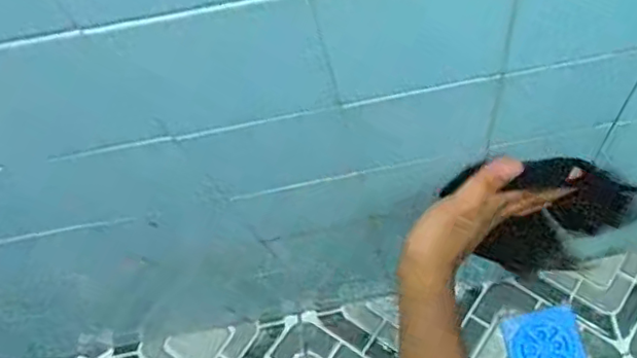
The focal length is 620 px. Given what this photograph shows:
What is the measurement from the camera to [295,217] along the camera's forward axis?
93.7 centimetres

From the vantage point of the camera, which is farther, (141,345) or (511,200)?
(141,345)

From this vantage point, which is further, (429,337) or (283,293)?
(283,293)

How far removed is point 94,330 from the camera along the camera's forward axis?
935 millimetres

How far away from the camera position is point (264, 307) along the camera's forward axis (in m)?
0.92

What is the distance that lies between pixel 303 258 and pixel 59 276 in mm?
337

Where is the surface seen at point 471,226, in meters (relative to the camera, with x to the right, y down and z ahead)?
(0.130, 0.040, 0.510)

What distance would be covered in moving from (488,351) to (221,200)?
17.54 inches

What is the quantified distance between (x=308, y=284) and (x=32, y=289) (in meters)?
0.38

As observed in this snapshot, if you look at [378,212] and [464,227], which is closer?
[464,227]

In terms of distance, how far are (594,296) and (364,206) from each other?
0.36 metres

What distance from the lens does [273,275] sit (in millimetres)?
928

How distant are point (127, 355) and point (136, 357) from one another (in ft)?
0.05

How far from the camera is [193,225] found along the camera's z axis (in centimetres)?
94.1

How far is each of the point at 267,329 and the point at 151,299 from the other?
170 millimetres

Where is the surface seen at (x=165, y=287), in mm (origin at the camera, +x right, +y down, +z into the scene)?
(-218, 159, 934)

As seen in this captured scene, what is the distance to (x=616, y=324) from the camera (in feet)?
2.69

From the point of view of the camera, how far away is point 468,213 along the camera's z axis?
0.50 metres

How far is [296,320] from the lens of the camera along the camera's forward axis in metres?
0.91

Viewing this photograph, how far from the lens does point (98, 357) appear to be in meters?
0.93

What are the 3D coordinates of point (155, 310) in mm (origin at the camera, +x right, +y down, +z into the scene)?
(-230, 191, 931)
